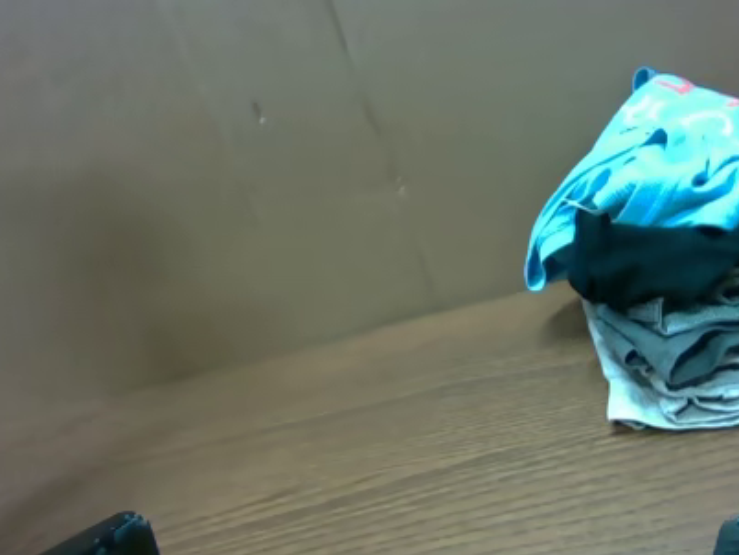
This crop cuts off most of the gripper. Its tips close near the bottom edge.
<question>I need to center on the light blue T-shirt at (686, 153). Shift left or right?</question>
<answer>right</answer>
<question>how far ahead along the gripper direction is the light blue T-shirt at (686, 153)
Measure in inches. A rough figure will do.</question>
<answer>~12 in</answer>
